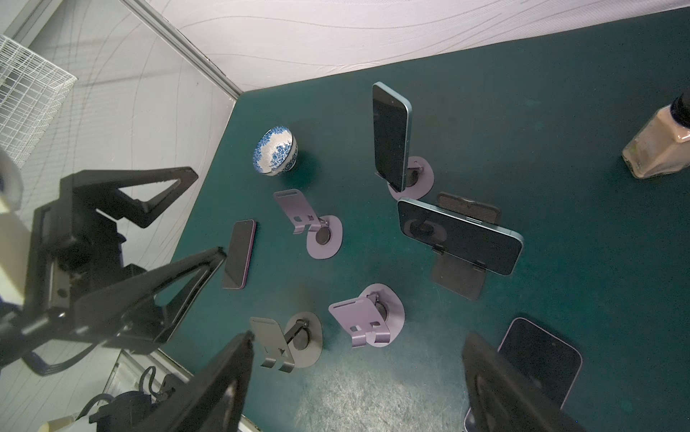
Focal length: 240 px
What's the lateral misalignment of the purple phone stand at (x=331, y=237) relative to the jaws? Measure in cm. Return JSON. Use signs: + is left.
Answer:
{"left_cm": 4.4}
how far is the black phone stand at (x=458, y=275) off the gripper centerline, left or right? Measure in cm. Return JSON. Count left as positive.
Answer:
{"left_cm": -14.9}
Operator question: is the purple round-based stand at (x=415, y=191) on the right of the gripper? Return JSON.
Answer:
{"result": true}
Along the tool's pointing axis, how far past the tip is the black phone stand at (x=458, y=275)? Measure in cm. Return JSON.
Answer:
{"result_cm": 20.8}
